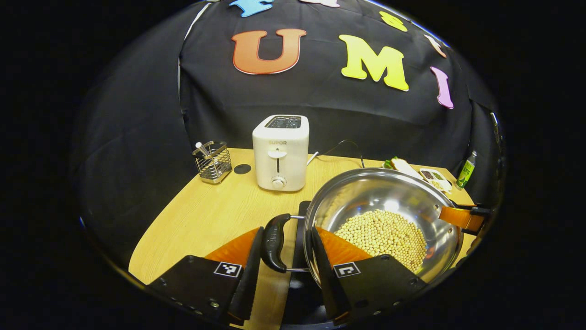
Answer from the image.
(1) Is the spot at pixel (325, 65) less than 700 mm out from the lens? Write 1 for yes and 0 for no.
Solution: 1
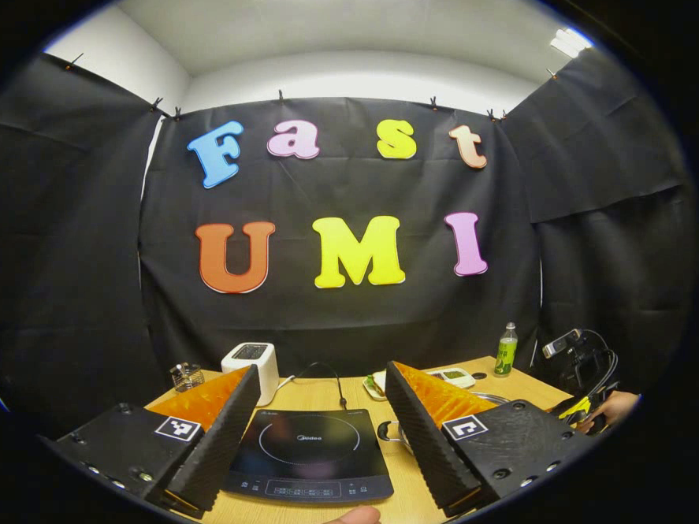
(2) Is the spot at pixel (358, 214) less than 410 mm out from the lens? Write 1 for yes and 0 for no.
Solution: 0
